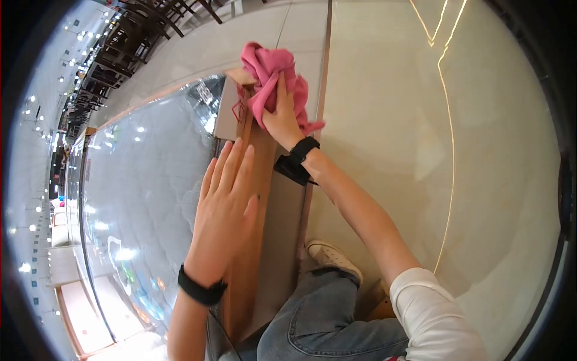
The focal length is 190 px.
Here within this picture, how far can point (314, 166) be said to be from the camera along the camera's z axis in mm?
297

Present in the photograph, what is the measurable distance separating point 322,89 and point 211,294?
0.779 metres

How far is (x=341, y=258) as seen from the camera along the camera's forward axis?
580mm

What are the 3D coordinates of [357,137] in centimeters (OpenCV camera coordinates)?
(23.2, -20.2, 62.1)

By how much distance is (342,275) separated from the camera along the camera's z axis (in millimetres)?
485

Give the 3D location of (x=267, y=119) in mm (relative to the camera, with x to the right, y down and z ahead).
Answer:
(-44, -125, 292)

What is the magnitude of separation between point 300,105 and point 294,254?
1.742 ft

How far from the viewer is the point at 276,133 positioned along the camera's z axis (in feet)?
0.975

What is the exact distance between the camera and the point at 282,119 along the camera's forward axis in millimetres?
291

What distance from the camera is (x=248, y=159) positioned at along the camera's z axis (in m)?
0.223

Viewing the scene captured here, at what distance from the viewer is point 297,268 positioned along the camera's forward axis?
26.84 inches

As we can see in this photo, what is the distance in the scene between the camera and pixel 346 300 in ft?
1.100

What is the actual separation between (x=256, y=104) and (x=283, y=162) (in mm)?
114

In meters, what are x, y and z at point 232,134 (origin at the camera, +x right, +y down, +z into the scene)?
(-0.100, -0.098, 0.285)

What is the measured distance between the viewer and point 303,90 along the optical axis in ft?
1.201
